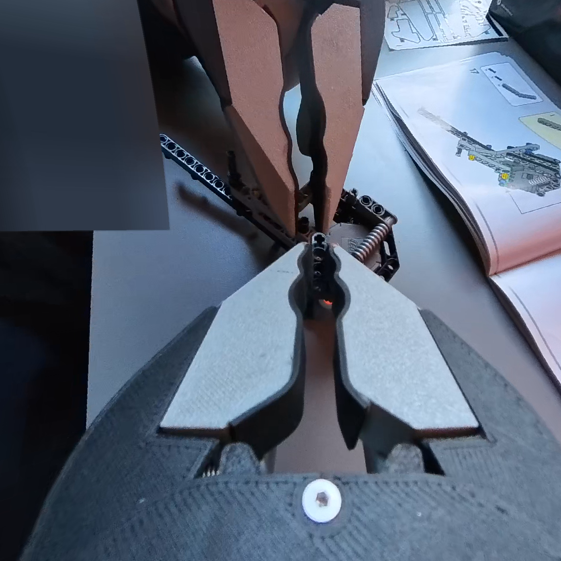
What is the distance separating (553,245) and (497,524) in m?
0.20

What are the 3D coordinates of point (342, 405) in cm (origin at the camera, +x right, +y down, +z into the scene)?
(1.5, 2.9, 7.5)

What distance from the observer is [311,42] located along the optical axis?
0.14 m

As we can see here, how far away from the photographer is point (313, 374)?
173 millimetres

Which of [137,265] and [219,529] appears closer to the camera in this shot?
[219,529]

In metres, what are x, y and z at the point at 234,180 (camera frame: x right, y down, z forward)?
(-0.024, -0.057, 0.189)

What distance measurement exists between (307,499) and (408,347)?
44mm

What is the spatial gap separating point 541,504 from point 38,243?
276 mm

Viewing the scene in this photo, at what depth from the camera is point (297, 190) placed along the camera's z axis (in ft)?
0.50

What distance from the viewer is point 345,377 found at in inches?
2.89

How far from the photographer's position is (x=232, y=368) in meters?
0.08

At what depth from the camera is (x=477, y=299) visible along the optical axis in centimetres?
17.8

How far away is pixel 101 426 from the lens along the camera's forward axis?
6.9cm

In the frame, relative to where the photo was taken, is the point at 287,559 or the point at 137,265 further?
the point at 137,265

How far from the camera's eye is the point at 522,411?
0.06 meters

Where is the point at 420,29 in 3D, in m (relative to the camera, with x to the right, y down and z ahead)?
(0.132, -0.233, 0.285)

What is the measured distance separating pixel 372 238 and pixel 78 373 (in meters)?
0.22

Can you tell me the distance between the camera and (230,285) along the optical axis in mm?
201

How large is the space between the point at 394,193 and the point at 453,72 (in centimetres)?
14.0

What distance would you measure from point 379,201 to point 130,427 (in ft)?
0.64
